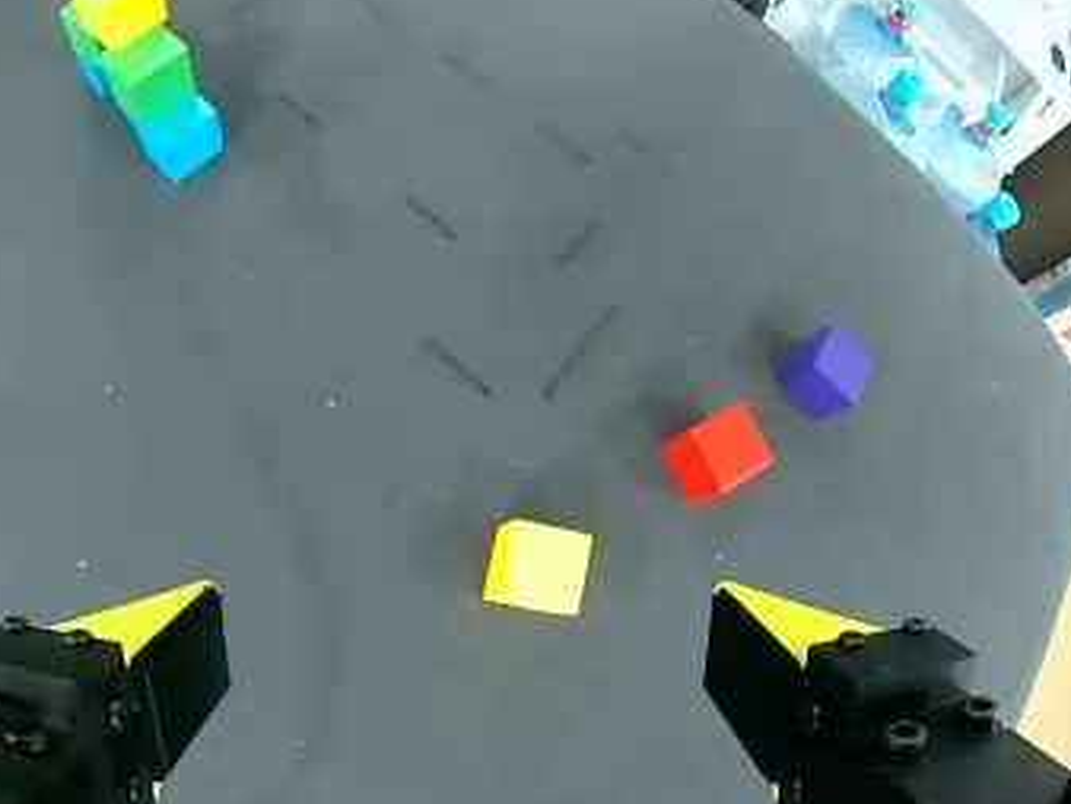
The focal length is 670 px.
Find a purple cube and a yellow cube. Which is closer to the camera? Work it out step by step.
Purple cube: pixel (827, 373), depth ≈ 28.2 cm
Yellow cube: pixel (538, 570), depth ≈ 23.0 cm
Compare the depths: 23.0 < 28.2
Closer to the camera: yellow cube
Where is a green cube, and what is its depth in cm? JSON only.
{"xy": [147, 71], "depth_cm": 23.4}
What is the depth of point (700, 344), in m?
0.31
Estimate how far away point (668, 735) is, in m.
0.25
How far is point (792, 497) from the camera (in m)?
0.29
